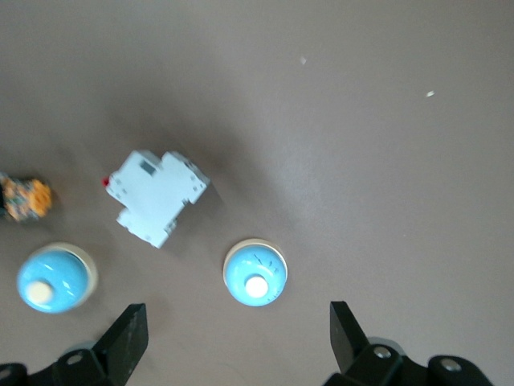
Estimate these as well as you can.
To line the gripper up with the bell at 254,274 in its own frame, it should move 0.8 cm right and 2.7 cm down.
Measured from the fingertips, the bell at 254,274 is 11.9 cm away.
